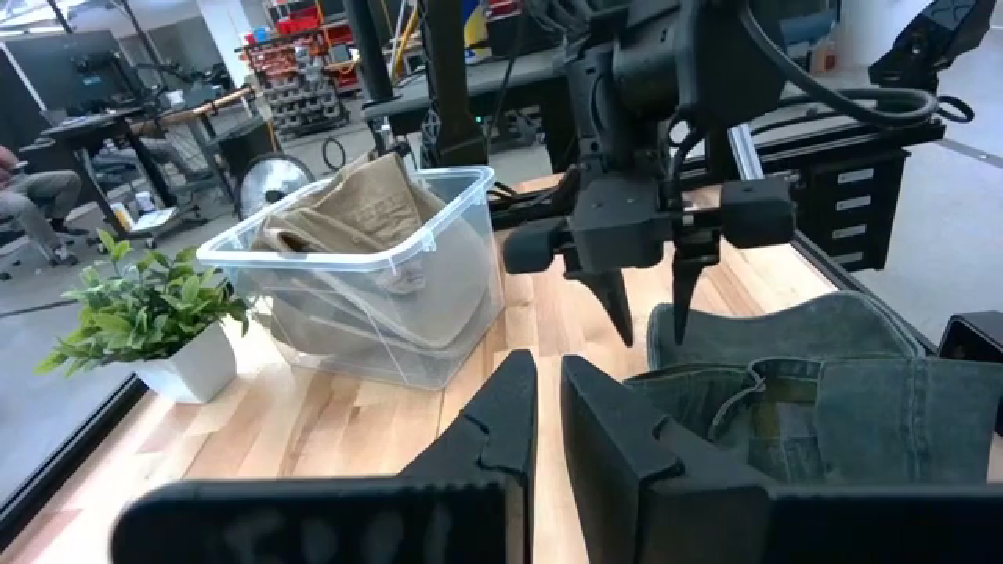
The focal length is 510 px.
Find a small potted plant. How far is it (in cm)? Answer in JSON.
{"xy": [154, 310], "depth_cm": 51.4}
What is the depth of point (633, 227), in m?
0.29
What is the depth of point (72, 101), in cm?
350.8
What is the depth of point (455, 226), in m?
0.49
